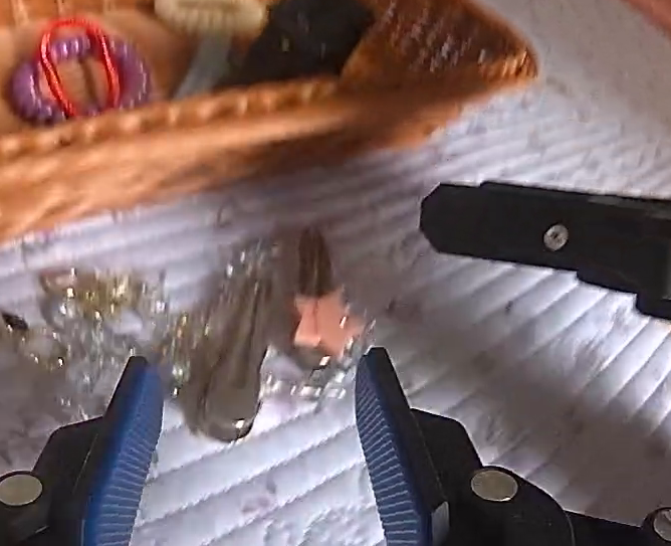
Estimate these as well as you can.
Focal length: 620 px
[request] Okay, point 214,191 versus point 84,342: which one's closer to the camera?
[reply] Point 84,342
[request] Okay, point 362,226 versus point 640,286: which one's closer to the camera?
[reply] Point 640,286
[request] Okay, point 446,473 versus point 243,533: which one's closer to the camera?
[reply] Point 446,473
